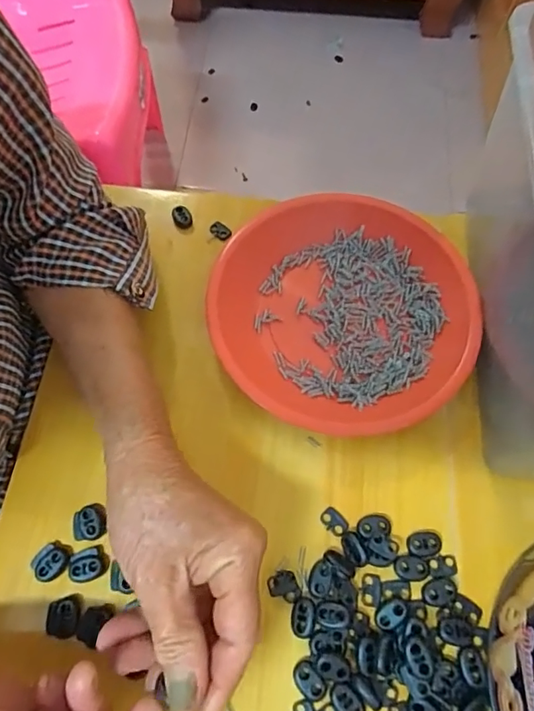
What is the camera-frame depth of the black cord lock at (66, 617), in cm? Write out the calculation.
Opposite edges: (65, 596), (65, 639)
Actual size across the line of sight ≈ 2.6 cm
Size in pixels = 639 - 596 = 43 px
Focal length ≈ 490 px
Depth = focal length * actual size / size in pixels = 490 * 2.6 / 43 = 29.6 cm
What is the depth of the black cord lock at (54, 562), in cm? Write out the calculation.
Opposite edges: (69, 545), (37, 580)
Actual size across the line of sight ≈ 3.0 cm
Size in pixels = sqrt((69 - 37)^2 + (580 - 545)^2) = 47 px
Depth = focal length * actual size / size in pixels = 490 * 3.0 / 47 = 31.3 cm
